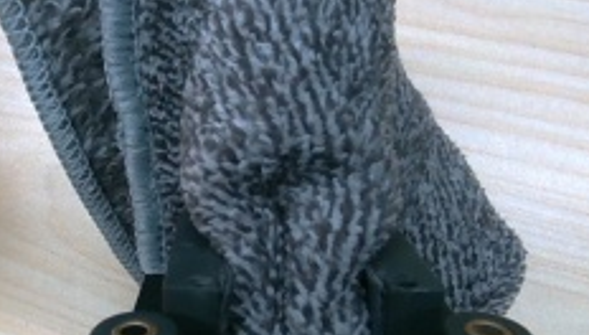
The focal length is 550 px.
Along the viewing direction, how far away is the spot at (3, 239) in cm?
It's about 15.8 centimetres away.

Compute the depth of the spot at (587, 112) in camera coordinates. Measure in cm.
Around 18.8 centimetres.

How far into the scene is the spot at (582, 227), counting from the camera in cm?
The depth is 17.1 centimetres.

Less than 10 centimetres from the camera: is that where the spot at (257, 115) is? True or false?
true

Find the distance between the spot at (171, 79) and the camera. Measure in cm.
Roughly 8.8 centimetres from the viewpoint.

